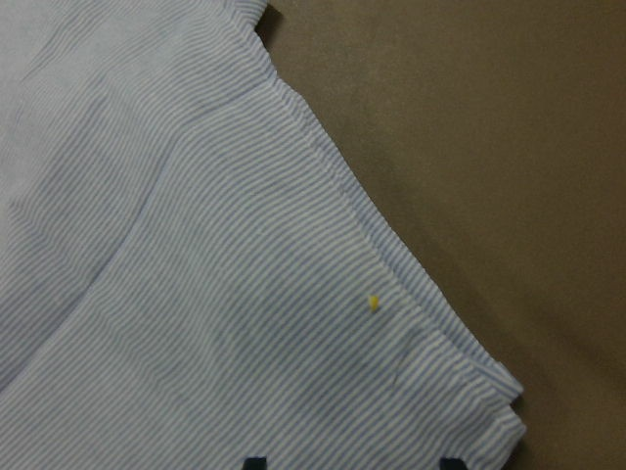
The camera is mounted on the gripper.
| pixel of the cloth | (176, 293) |
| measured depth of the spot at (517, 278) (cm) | 16.6 |
